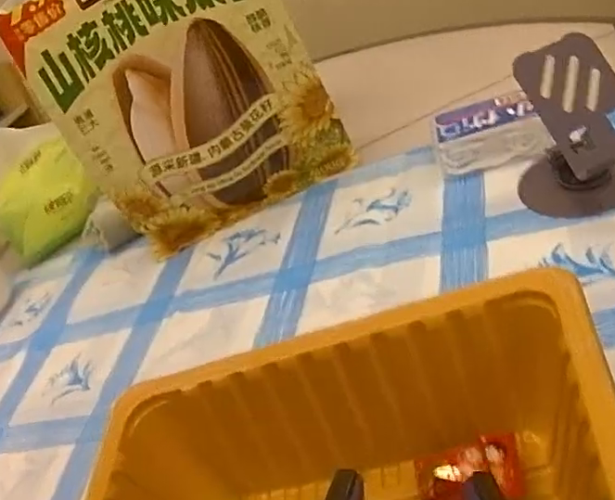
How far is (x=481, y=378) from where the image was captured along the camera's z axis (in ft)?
0.931

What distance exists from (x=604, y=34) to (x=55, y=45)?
1.600ft

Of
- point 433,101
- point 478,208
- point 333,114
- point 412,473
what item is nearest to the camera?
point 412,473

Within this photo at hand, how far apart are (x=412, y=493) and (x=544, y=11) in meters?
1.003

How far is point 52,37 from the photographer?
47.5 centimetres

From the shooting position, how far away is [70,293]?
2.003ft

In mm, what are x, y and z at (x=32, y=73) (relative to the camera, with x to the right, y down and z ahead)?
(-208, -134, 483)

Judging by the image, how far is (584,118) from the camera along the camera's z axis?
14.86 inches

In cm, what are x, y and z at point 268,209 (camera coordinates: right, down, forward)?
(-3.2, -3.4, 57.3)

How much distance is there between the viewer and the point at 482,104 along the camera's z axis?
49.9cm

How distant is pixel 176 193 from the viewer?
555 mm

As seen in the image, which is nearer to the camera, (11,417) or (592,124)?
(592,124)

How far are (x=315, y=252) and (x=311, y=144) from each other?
0.377ft

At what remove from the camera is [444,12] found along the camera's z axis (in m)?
1.126

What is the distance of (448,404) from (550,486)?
57mm

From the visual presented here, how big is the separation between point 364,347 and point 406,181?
0.248 meters

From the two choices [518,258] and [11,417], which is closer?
[518,258]

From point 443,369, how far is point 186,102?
0.324 meters

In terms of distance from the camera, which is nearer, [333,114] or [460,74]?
[333,114]

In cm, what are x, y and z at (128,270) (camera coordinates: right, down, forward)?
(-15.8, 1.6, 59.8)

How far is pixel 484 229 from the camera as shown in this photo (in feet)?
1.401

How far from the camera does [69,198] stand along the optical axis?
710 mm

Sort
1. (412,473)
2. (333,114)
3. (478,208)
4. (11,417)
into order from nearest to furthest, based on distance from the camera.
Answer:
(412,473), (478,208), (11,417), (333,114)
